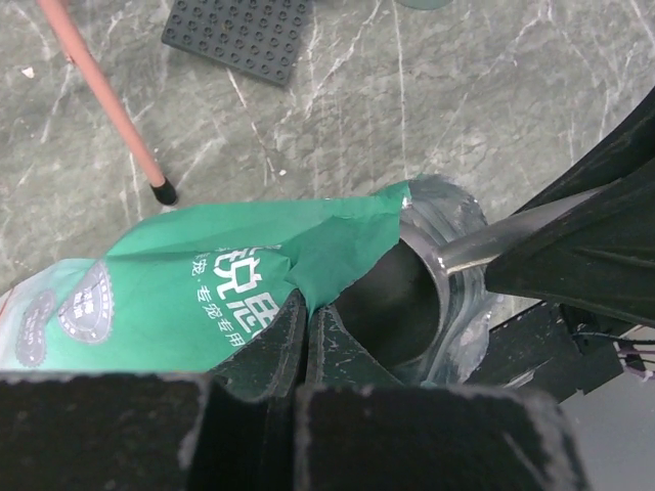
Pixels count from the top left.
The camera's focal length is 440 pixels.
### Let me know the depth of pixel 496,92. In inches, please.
21

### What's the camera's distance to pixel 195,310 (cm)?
18

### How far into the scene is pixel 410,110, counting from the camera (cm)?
51

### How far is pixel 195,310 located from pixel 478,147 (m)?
0.44

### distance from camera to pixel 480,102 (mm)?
531

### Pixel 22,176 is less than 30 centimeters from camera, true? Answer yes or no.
No.

